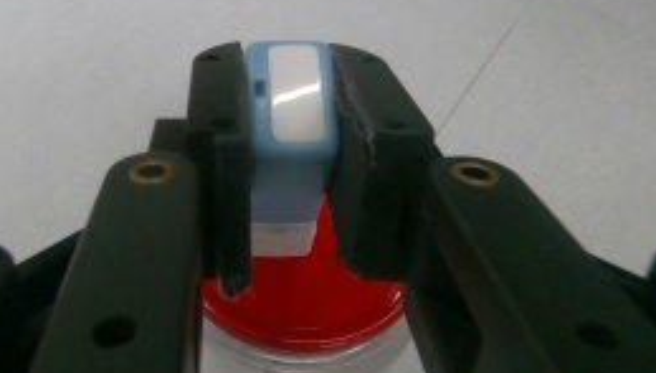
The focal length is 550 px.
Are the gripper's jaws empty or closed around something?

They are closed around a small light blue and white object.

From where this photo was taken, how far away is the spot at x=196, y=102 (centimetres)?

9

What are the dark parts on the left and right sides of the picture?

The gripper's fingers

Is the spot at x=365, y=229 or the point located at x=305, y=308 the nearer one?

spot at x=365, y=229

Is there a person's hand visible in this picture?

No, there's no hand in view.

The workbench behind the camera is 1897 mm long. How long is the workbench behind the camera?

1897 mm

